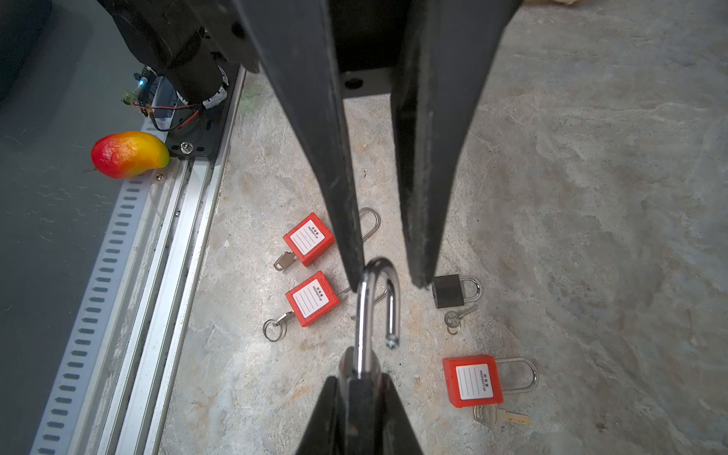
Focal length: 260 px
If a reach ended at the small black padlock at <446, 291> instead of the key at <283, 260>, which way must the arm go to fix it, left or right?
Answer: left
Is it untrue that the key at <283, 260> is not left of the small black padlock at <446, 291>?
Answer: yes
